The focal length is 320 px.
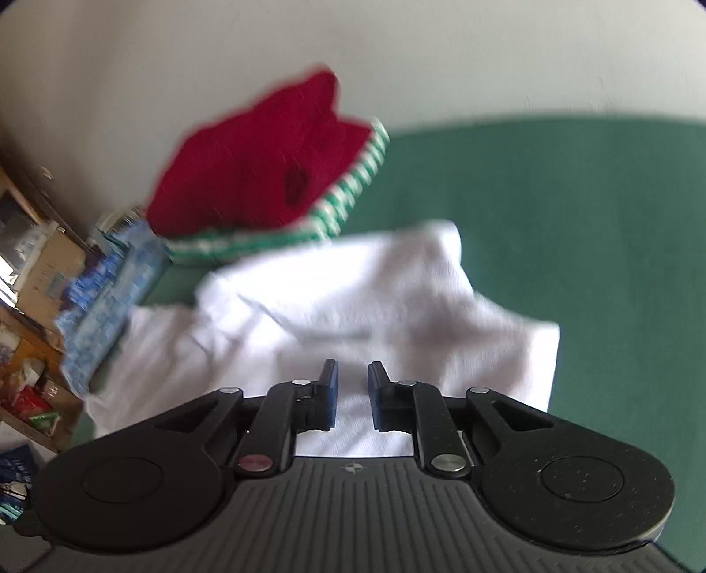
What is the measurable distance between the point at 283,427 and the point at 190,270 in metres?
0.360

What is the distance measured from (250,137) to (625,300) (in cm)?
28.2

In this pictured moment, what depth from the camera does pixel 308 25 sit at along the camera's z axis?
28.5cm

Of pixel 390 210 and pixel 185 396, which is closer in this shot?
pixel 185 396

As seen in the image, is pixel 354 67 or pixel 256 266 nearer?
pixel 256 266

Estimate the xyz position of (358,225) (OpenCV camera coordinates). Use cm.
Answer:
(0.6, -5.6, 28.1)

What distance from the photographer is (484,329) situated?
14.7 cm

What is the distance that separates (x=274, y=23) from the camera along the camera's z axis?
29.1 centimetres

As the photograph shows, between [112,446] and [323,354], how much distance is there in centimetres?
15.0

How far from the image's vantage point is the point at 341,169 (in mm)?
272

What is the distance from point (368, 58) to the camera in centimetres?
30.4

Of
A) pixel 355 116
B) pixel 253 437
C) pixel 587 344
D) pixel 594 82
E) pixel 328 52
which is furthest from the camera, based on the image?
pixel 355 116

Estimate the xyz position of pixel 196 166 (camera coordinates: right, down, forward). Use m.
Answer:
(-0.143, -0.116, 0.268)

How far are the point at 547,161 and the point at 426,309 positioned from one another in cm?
18.8

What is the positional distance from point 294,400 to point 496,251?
6.80 inches

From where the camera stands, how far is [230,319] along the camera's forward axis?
0.734 feet

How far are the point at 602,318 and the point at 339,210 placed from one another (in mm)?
222

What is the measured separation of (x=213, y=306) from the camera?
0.225m

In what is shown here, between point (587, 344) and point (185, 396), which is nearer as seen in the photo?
point (587, 344)

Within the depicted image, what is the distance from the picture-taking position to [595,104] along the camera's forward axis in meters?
0.233

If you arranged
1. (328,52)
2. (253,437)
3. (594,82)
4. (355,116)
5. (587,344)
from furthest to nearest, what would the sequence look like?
(355,116) > (328,52) > (594,82) > (587,344) > (253,437)

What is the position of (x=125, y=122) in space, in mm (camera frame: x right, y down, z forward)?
(-469, -351, 503)

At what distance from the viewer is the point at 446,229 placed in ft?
0.704
